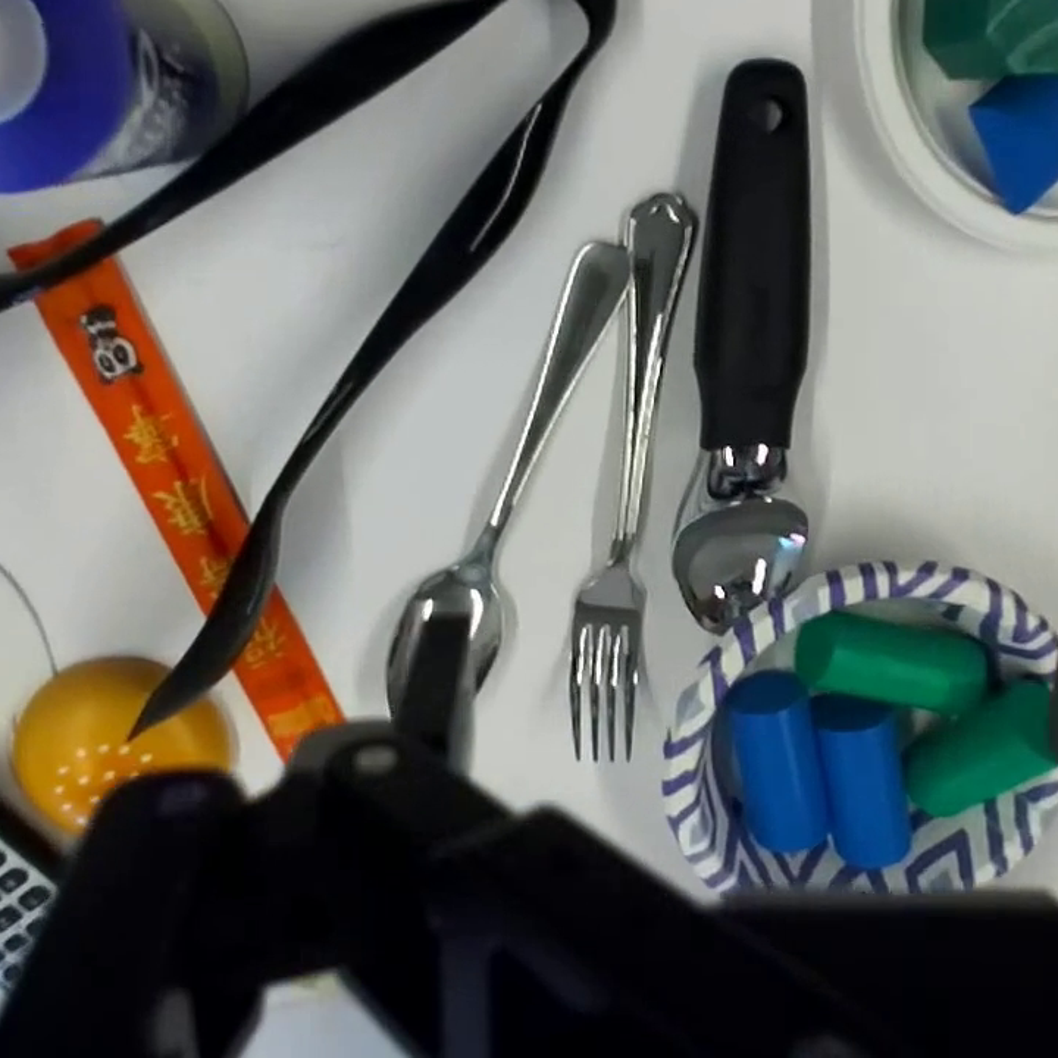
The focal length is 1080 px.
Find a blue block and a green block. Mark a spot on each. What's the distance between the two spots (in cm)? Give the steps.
Blue block: pixel (1036, 115), depth ≈ 32.5 cm
Green block: pixel (977, 758), depth ≈ 39.0 cm
Gap in the image plane ≈ 20.8 cm
Depth gap = 39.0 − 32.5 = 6.5 cm
Straight-line distance = √(gap in the image plane² + depth gap²) = √(20.8² + 6.5²) = 21.8 cm
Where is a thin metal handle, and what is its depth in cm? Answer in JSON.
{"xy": [663, 222], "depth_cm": 34.6}
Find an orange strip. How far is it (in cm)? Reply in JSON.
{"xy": [102, 332], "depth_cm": 33.7}
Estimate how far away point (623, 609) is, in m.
0.389
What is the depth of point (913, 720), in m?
0.417
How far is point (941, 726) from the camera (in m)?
0.411
